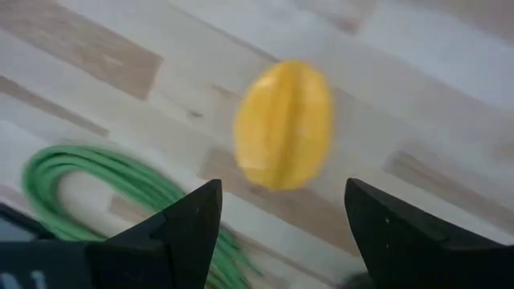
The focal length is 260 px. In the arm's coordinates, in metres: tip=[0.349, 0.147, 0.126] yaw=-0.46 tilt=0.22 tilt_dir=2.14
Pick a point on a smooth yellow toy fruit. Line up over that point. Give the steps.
Smooth yellow toy fruit: at (283, 127)
Going straight down, the gripper lands at: (296, 145)
Offset right in the image: about -0.009 m
Offset up in the image: about 0.014 m
Image right, in the arm's axes = (cos(yaw), sin(yaw)) = (cos(-0.46), sin(-0.46)) = (0.896, -0.444)
Image up, in the arm's axes = (-sin(yaw), cos(yaw)) = (0.444, 0.896)
Move = offset right * image right + offset up * image up = -0.009 * (0.896, -0.444) + 0.014 * (0.444, 0.896) = (-0.002, 0.017) m
Target = tip + move = (0.349, 0.147) + (-0.002, 0.017) = (0.347, 0.164) m
Length of the move = sqrt((-0.002)^2 + 0.017^2) = 0.017 m
Lined up already (within 0.02 m)? 0.017 < 0.02, so yes
